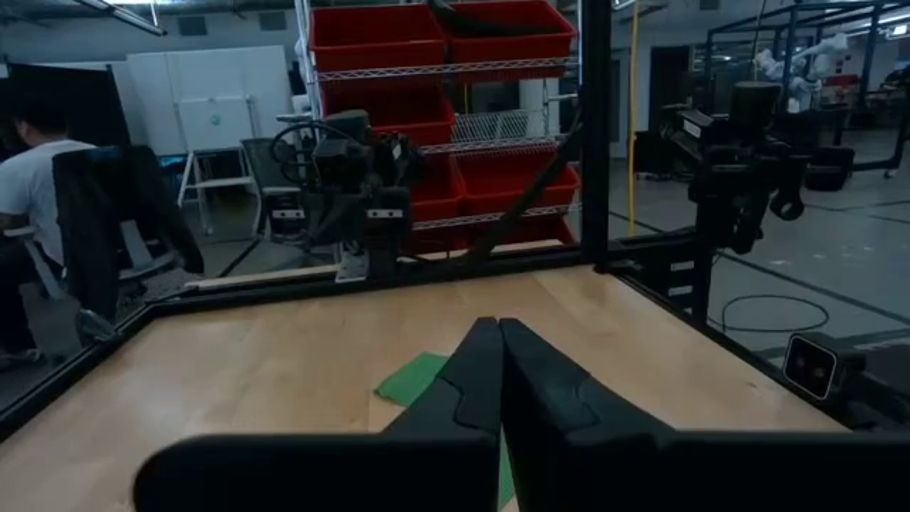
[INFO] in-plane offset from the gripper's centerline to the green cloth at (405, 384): 3 inches to the left / 9 inches down
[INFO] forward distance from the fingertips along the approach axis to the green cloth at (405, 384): 12 inches
